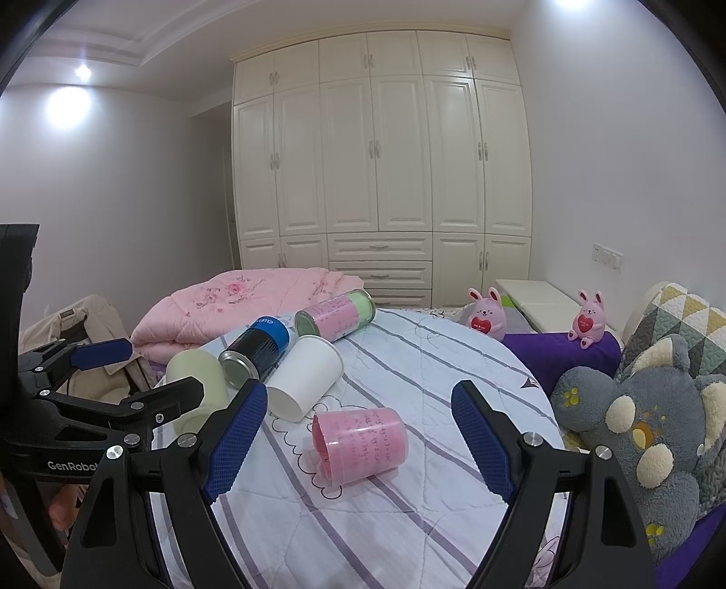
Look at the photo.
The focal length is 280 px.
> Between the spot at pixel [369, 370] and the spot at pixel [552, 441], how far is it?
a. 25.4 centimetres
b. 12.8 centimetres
a. 25.4 centimetres
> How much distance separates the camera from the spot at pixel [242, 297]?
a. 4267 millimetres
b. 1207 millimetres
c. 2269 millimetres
b. 1207 millimetres
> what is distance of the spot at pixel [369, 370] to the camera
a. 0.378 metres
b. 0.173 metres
a. 0.378 metres
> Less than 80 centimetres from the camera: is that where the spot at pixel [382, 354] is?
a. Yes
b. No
a. Yes
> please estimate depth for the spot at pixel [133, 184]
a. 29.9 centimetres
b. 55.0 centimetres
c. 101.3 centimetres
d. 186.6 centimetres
d. 186.6 centimetres
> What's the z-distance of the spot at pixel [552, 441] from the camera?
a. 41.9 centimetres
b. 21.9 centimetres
b. 21.9 centimetres
